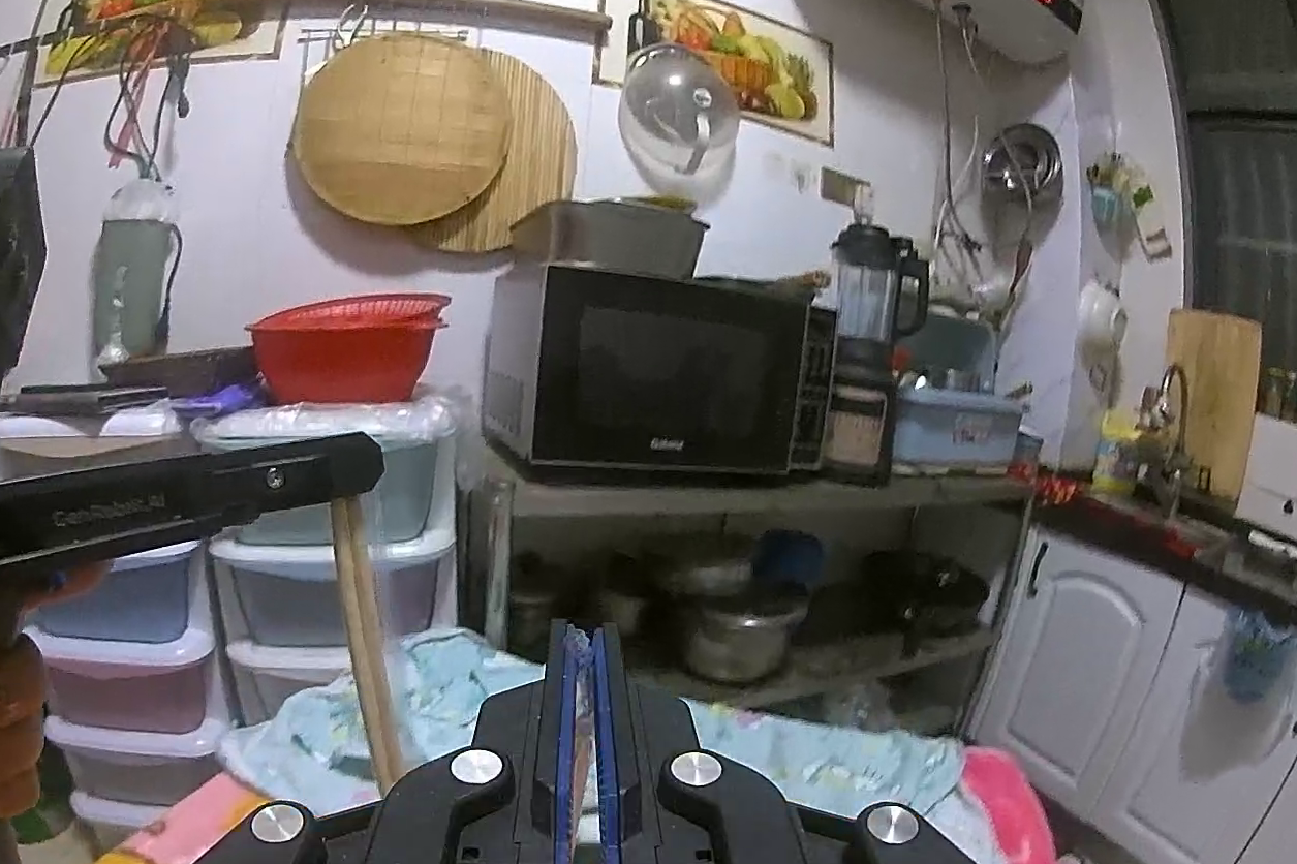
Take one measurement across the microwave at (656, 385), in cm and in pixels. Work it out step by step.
Real span ≈ 26.1 cm
Opposite edges: (648, 472), (668, 278)
Apparent span = √((668 - 648)² + (472 - 278)²) = 195 px
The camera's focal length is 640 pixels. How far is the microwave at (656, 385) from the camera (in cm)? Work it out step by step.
Depth = focal length · real span / apparent span = 640 · 26.1 / 195 = 85.7 cm
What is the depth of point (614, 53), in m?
1.039
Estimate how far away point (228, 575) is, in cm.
79.0
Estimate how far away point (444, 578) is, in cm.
88.6
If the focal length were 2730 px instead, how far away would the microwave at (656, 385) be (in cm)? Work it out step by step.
Depth = focal length · real span / apparent span = 2730 · 26.1 / 195 = 365.4 cm
